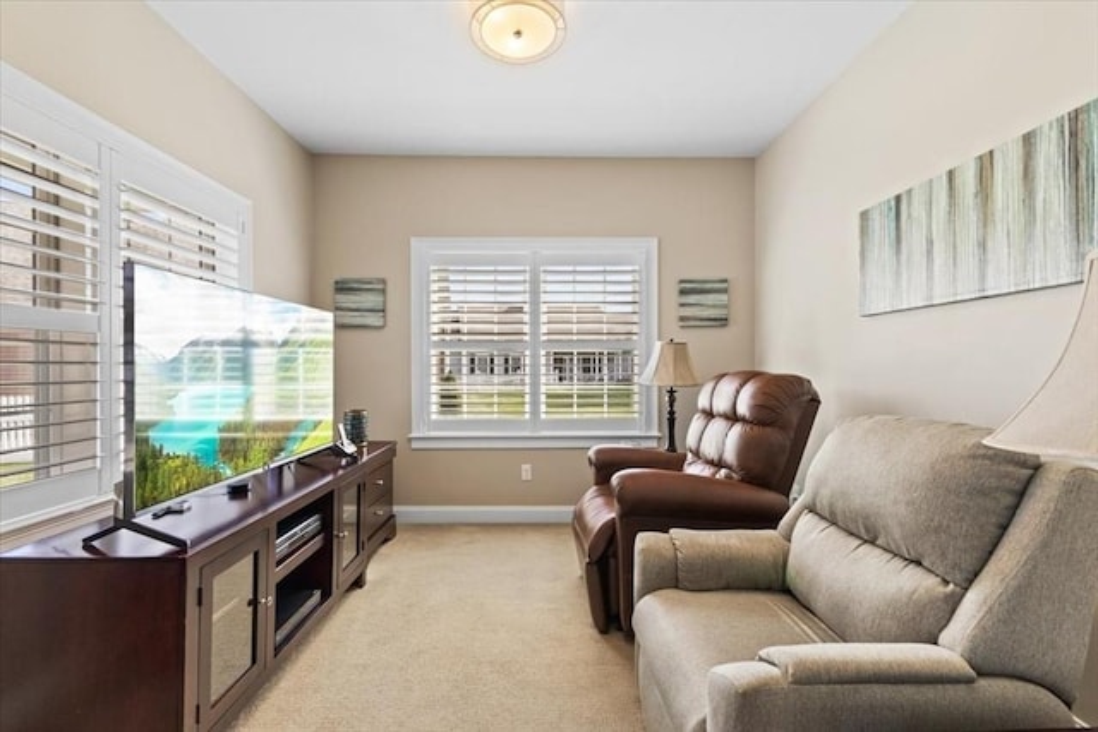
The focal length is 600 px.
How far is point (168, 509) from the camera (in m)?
1.956
